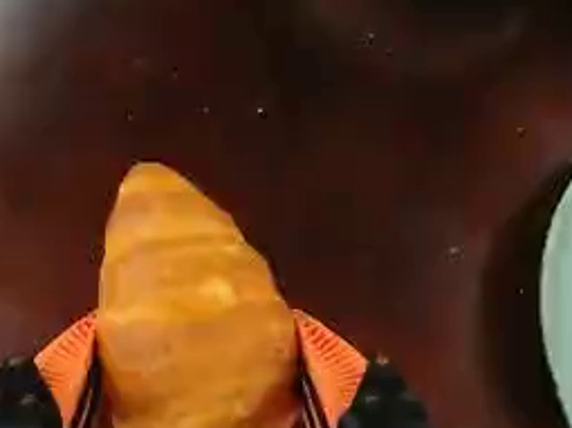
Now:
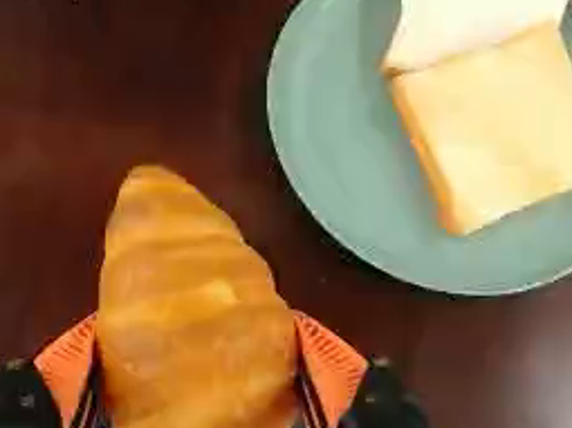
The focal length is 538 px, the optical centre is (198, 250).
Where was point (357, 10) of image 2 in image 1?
out of view
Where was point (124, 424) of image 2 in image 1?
moved
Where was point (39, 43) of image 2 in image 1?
[204, 170]
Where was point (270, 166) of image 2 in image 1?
[528, 401]
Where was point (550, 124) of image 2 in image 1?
out of view
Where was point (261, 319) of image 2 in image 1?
moved
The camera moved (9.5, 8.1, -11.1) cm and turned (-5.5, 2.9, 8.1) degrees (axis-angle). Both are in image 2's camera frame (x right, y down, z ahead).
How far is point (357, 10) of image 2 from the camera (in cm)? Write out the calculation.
In image 1: out of view, so can't triangulate
Estimated depth ≈ 38.7 cm
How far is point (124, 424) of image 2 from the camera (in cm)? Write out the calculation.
In image 1: it moved, so can't triangulate
Estimated depth ≈ 16.1 cm
